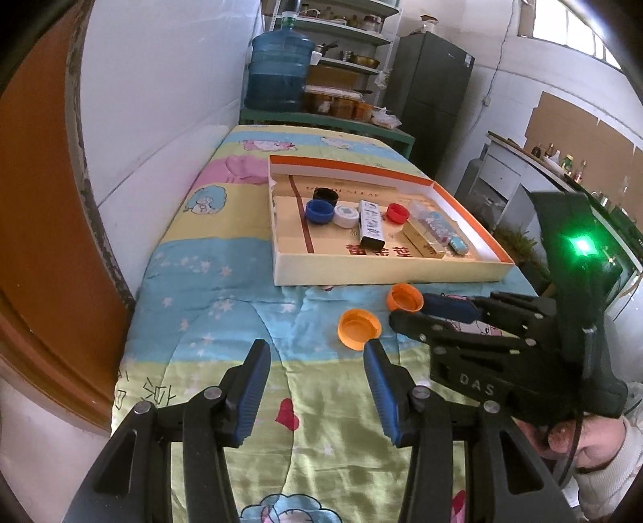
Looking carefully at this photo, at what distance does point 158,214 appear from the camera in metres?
0.209

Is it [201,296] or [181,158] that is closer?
[201,296]

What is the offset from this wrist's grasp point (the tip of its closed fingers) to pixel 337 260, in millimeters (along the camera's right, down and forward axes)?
(14, -50, 53)

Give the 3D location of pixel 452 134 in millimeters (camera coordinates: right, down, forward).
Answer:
(1311, -1431, 1841)

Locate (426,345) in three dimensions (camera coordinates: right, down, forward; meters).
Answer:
(0.086, 0.051, 0.178)

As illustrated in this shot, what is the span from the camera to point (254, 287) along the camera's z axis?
0.620 feet

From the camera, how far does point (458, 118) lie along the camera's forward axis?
5.685 ft

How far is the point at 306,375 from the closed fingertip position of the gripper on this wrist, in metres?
0.030

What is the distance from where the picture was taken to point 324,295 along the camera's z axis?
19.4 cm

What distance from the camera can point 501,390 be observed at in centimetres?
8.1

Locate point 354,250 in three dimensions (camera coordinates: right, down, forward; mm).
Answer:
(36, -30, 243)

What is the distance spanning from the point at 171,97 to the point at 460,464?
41.5 cm

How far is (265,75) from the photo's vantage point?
2.445ft

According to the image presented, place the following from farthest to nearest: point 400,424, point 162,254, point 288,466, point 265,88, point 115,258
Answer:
point 265,88
point 162,254
point 115,258
point 288,466
point 400,424

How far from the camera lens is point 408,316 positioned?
17.1 centimetres

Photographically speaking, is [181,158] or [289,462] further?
[181,158]

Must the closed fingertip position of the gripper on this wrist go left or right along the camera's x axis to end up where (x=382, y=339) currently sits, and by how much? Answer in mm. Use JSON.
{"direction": "right", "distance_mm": 48}

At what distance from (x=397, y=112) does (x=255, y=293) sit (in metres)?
2.175

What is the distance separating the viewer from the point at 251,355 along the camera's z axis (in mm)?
102

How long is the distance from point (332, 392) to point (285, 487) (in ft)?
0.219

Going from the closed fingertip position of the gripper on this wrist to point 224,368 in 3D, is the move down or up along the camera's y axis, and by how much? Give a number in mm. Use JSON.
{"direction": "down", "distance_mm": 19}

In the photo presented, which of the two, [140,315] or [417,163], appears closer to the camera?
[140,315]

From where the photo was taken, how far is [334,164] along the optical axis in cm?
35.0

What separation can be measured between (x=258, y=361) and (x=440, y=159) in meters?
2.578

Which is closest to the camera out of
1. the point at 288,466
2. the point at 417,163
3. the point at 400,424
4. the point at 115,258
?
the point at 400,424

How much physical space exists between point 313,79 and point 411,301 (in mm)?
1141

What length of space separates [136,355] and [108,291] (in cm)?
5.0
